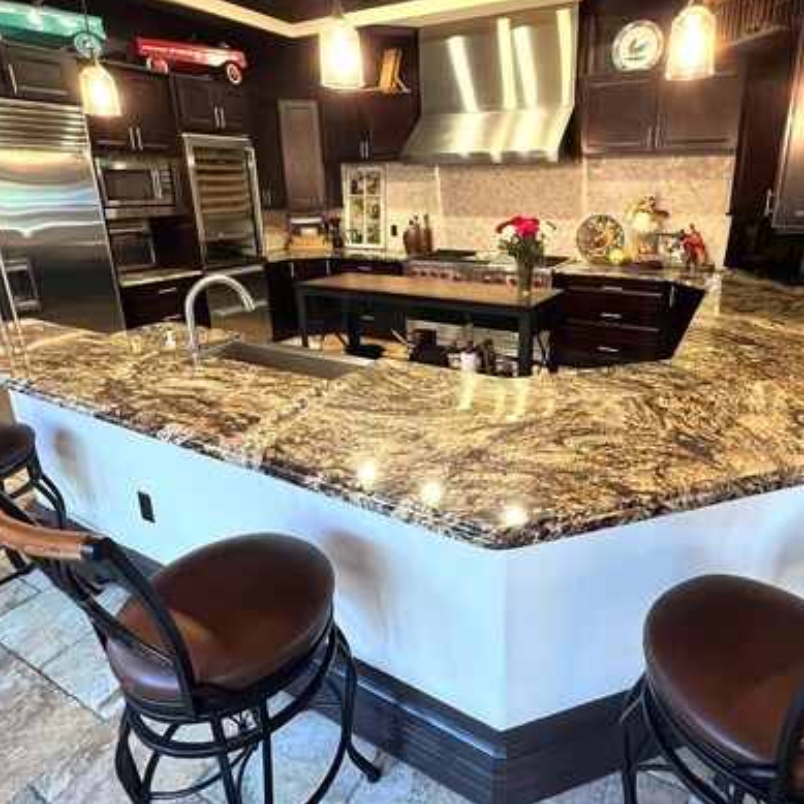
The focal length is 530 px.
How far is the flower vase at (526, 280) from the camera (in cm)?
336.0
